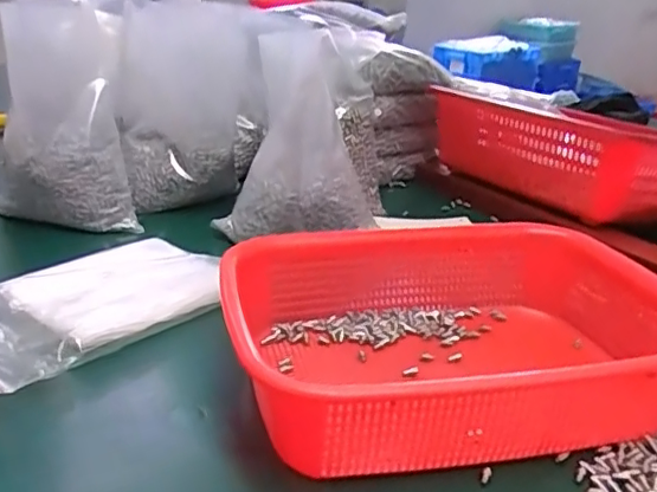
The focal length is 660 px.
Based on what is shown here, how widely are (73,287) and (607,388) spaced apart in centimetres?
39.3

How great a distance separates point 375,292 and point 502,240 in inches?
4.22

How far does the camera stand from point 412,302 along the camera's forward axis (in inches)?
21.04

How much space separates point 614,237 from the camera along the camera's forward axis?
0.65m

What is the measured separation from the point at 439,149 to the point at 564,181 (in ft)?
0.64

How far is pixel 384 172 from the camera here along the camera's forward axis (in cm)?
82.4

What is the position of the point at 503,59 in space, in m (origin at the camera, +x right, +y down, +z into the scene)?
(0.645, -0.688, 2.461)

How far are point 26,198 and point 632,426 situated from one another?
598 millimetres

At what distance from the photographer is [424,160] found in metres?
0.84

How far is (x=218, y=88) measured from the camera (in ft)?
2.38

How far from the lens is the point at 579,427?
1.208 feet

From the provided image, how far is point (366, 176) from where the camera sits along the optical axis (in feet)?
2.33

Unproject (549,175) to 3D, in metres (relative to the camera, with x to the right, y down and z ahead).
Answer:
(0.224, -0.071, 0.677)

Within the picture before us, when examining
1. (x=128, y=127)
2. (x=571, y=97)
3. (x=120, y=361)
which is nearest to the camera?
(x=120, y=361)

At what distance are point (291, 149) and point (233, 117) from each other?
20.9 centimetres

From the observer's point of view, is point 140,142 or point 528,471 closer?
point 528,471

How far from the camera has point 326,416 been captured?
332 millimetres

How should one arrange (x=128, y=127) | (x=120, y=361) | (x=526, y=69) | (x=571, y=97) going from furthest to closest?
(x=526, y=69) > (x=571, y=97) > (x=128, y=127) > (x=120, y=361)

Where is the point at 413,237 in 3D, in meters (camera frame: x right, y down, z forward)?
(0.066, -0.007, 0.516)

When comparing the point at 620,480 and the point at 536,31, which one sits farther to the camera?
the point at 536,31

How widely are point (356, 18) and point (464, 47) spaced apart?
165.6cm

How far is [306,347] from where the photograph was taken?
18.78 inches

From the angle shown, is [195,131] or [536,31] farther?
[536,31]
